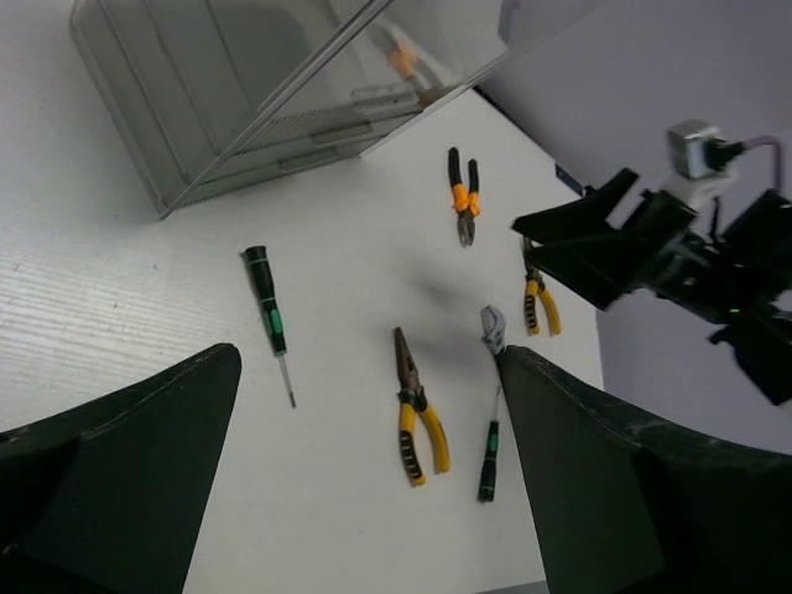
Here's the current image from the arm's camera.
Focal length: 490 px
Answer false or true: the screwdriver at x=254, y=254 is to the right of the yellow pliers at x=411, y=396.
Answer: False
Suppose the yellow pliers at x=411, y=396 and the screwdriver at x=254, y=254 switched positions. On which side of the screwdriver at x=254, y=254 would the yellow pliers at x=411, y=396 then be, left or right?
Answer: Left
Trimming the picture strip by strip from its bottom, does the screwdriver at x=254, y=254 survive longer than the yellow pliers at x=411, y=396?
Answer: Yes
